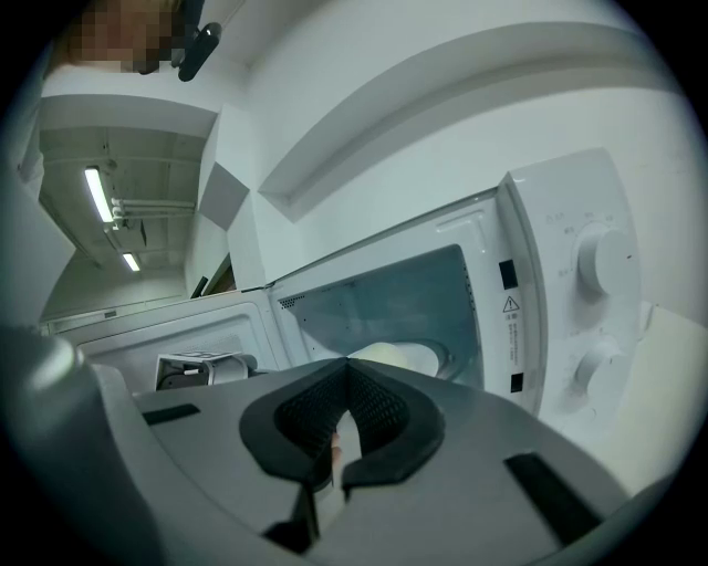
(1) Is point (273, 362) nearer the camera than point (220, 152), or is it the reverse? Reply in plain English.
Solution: It's point (273, 362).
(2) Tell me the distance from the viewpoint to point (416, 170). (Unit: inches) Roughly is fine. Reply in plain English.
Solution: 17 in or so.
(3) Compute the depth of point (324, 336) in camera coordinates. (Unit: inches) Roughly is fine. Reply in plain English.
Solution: That's 15 in.
